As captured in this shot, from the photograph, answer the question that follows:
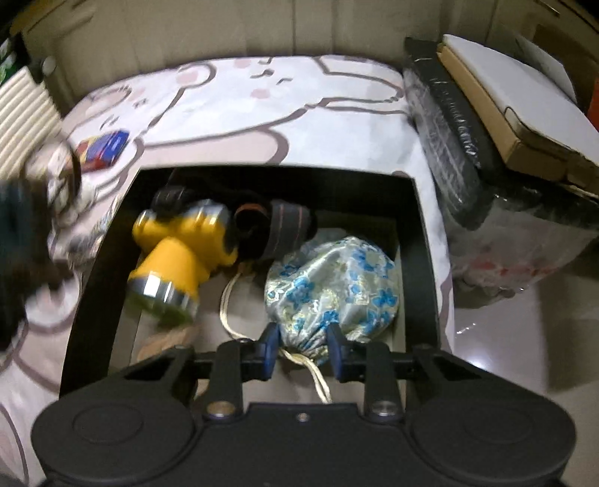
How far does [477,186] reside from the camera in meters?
0.19

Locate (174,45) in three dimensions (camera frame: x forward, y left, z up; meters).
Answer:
(0.380, 0.263, 0.434)

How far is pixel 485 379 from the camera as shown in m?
0.06

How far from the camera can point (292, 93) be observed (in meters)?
0.33

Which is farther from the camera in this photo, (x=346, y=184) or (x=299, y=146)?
(x=299, y=146)

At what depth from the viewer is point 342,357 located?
0.313ft

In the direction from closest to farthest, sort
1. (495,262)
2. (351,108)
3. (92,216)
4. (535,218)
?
(535,218) → (92,216) → (495,262) → (351,108)

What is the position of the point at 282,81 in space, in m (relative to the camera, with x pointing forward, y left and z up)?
(0.352, 0.037, 0.272)

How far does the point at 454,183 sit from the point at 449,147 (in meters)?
0.04

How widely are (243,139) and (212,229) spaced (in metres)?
0.17

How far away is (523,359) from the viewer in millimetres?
321

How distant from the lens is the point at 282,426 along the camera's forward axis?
0.05m

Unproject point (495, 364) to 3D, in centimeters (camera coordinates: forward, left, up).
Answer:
(32.2, -27.4, -14.7)

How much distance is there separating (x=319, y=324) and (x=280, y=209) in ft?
0.24

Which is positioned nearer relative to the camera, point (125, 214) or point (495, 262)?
point (125, 214)

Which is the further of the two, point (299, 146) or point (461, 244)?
point (299, 146)

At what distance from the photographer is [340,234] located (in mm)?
194

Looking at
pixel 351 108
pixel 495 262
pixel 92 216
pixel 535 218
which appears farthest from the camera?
pixel 351 108

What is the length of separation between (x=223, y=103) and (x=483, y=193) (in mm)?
332

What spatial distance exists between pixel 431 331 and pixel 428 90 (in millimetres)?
271

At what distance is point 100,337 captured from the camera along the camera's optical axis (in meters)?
0.14

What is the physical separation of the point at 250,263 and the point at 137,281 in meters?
0.08

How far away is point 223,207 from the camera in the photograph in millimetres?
171
